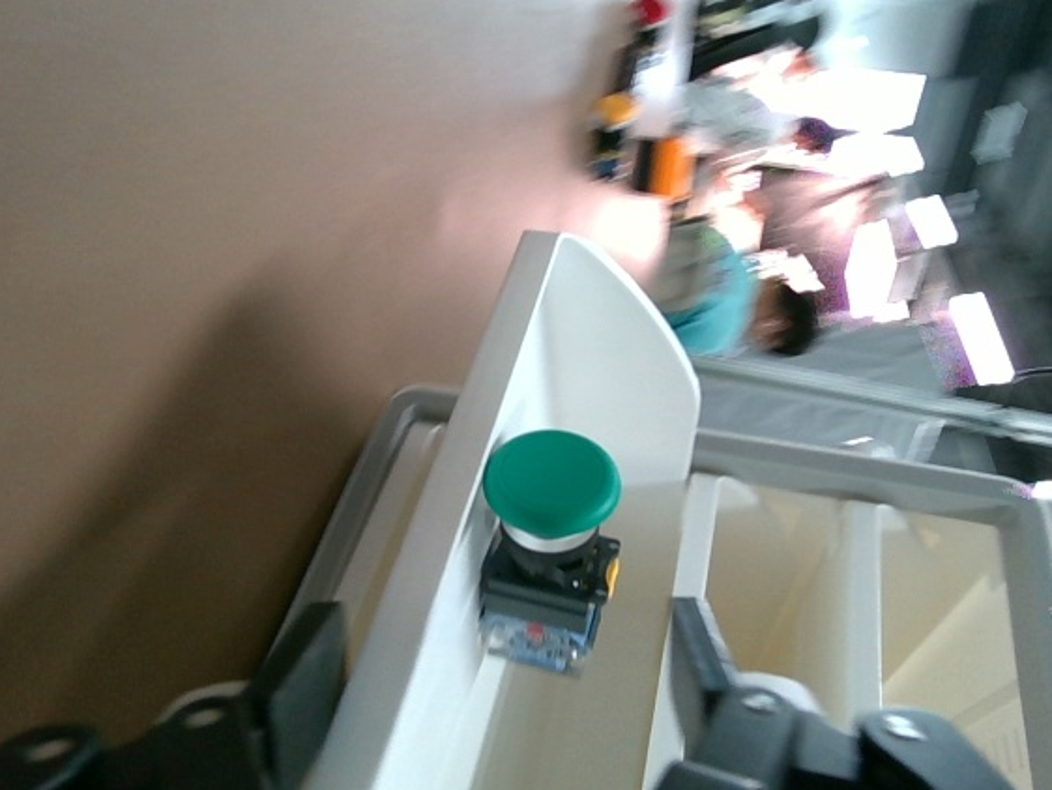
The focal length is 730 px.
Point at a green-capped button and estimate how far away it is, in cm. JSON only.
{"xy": [553, 485], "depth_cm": 16.6}
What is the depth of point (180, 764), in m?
0.099
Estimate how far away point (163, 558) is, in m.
0.210
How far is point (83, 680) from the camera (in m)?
0.187
